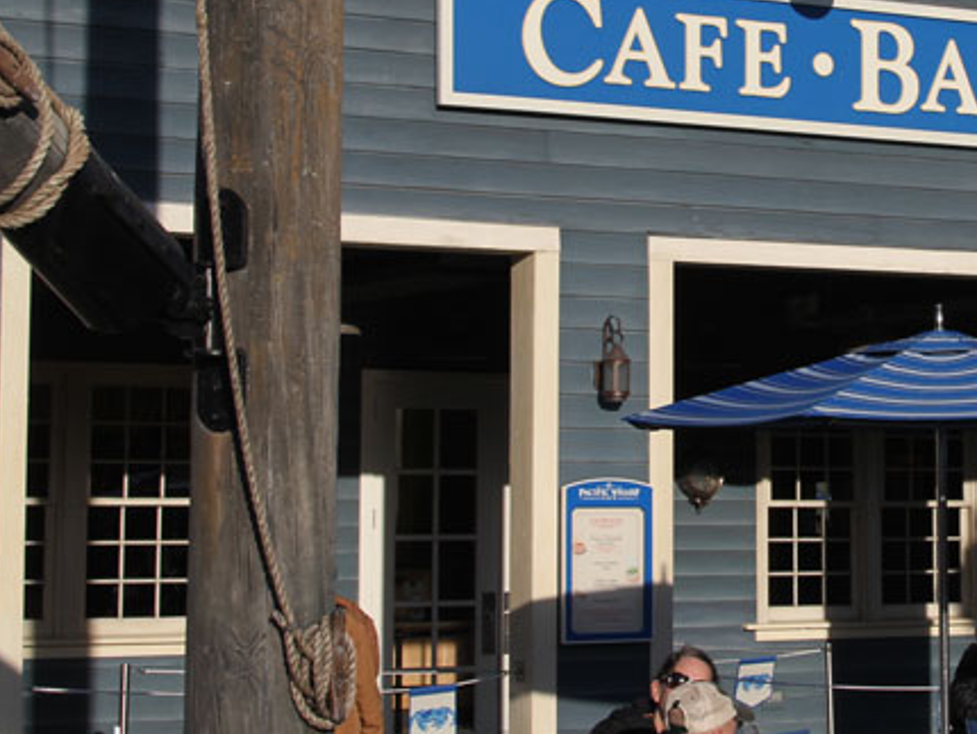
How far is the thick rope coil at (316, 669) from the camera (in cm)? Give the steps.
Opposite edges: (317, 620), (335, 733)
Physical size ≈ 24.6 cm
Size in pixels = √((335 − 317)² + (733 − 620)²) = 114 px
Focal length ≈ 2560 px
Distance = focal length × physical size ÷ size in pixels = 2560 × 24.6 ÷ 114 = 552.4 cm
